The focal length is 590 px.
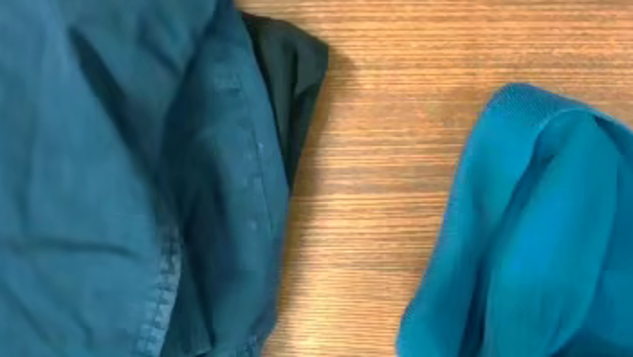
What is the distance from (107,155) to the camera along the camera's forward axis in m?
0.23

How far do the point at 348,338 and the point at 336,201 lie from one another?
0.241ft

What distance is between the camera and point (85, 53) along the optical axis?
226mm

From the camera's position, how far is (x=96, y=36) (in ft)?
0.75

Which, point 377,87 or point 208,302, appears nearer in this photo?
point 208,302

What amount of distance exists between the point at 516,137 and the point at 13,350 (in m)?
0.24

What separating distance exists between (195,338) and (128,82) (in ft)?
0.38

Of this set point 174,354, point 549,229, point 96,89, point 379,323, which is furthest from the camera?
point 379,323

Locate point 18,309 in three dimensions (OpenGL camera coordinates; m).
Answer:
(-0.117, -0.052, -0.231)

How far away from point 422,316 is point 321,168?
0.09 metres

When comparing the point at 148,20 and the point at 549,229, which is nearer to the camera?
the point at 148,20

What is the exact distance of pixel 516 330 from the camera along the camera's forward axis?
282 mm

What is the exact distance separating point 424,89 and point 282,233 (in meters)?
0.11

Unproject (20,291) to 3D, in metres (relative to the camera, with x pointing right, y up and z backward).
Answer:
(-0.116, -0.044, -0.231)

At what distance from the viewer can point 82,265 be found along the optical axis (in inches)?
9.06

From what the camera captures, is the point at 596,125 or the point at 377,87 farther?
the point at 377,87

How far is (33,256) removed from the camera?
0.23m

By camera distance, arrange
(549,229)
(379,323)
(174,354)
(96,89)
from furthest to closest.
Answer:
1. (379,323)
2. (549,229)
3. (174,354)
4. (96,89)

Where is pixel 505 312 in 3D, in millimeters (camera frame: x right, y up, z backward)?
(93, -66, -283)

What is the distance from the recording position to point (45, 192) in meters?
0.23

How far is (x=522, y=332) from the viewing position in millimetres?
282

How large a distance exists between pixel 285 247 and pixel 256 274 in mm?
42

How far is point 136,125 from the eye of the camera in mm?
242
